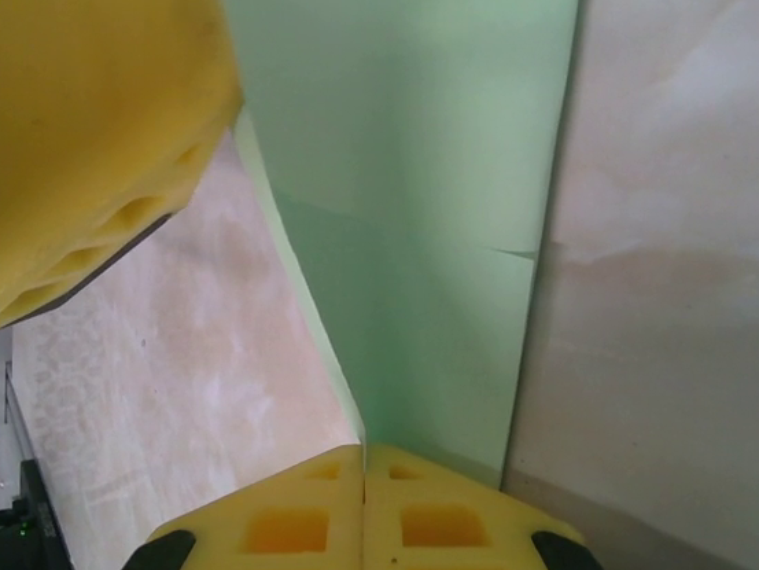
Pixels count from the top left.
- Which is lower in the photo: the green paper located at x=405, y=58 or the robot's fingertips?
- the robot's fingertips
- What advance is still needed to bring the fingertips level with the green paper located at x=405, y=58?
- 2.4 cm
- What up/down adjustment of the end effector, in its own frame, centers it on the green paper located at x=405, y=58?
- up 6.5 cm
